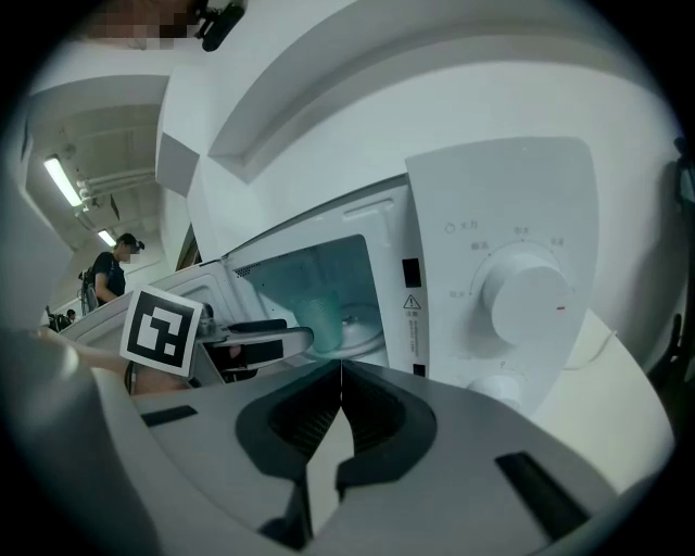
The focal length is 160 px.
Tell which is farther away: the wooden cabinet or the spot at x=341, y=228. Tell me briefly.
I don't see any wooden cabinet in this image.

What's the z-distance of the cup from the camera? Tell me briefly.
The depth at the cup is 23.6 centimetres.

